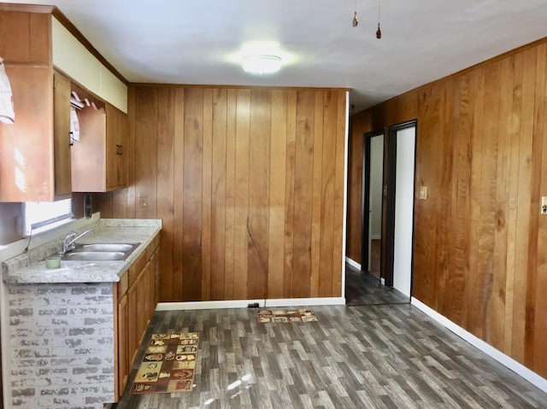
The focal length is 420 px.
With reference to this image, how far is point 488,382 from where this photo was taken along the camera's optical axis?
9.86ft

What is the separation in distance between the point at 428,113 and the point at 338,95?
0.97 metres

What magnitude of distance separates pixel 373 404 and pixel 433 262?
196 cm

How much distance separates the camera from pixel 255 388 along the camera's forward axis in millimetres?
2904

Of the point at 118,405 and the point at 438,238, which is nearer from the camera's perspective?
the point at 118,405

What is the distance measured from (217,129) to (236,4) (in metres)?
2.25

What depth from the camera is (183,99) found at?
14.4 feet

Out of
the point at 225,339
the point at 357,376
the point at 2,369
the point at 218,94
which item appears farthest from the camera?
the point at 218,94

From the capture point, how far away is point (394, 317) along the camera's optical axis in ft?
14.2

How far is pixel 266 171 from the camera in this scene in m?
4.55

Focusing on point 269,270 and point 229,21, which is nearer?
point 229,21

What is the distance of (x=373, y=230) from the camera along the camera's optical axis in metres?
7.70

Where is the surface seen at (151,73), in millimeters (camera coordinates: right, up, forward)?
(-1126, 1216, 3875)

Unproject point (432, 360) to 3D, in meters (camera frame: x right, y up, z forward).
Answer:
(1.27, -1.25, 3.34)

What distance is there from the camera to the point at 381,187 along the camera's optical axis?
5922mm

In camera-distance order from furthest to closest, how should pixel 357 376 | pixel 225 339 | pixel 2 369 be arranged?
pixel 225 339 → pixel 357 376 → pixel 2 369

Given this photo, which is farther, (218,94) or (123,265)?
(218,94)

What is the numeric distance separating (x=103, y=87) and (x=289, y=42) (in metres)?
1.62

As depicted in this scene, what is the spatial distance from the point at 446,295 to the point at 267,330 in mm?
1746

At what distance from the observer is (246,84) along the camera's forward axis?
14.1ft

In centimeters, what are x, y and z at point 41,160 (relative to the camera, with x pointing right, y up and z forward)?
(-129, 25, 233)

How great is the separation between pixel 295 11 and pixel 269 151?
2250 mm

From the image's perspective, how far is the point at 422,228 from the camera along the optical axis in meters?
4.50
